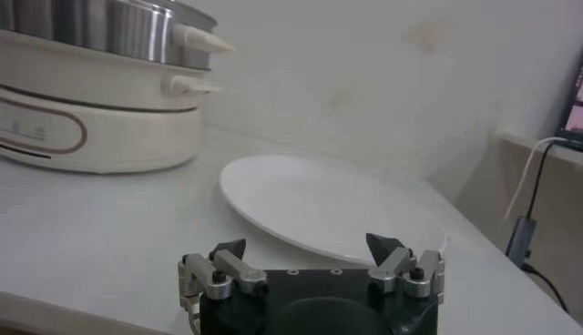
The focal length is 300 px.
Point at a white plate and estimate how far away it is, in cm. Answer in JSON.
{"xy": [316, 202], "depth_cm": 44.3}
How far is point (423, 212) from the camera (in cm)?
45.6
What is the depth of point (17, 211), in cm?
28.2
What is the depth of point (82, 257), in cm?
24.4
